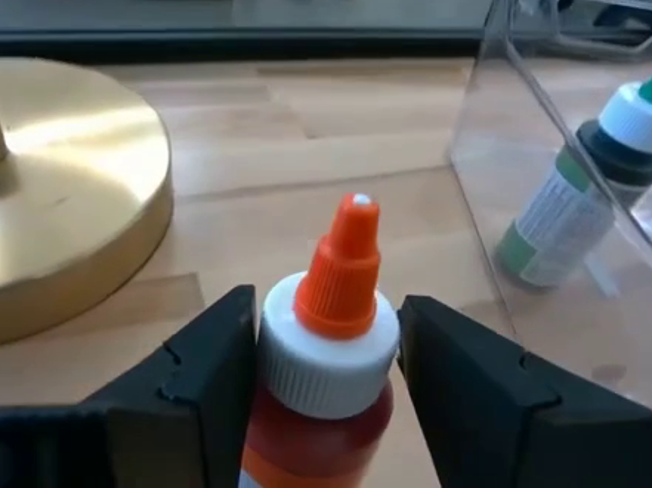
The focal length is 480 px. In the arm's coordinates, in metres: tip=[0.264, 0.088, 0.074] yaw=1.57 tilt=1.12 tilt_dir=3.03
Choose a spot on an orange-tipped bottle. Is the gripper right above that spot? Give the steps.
Orange-tipped bottle: pixel (328, 337)
Spot straight below the gripper: (264, 439)
Error right in the picture ~ -0.005 m, ignoring height (the point only appears right of the landing spot because of the viewpoint)
Error up in the picture ~ -0.015 m, ignoring height (the point only appears above the landing spot because of the viewpoint)
Picture right, in the arm's axes = (cos(yaw), sin(yaw)) = (cos(1.57), sin(1.57)) = (0.001, 1.000)
Picture up, in the arm's axes = (-sin(yaw), cos(yaw)) = (-1.000, 0.001)
Move = error right * picture right + error up * picture up = -0.005 * (0.001, 1.000) + (-0.015) * (-1.000, 0.001) = (0.015, -0.005) m
Goal = tip + move = (0.264, 0.088) + (0.015, -0.005) = (0.279, 0.083) m
Length of the move = sqrt(0.015**2 + (-0.005)**2) = 0.016 m
Lined up (within 0.02 m)? 0.016 < 0.02, so yes
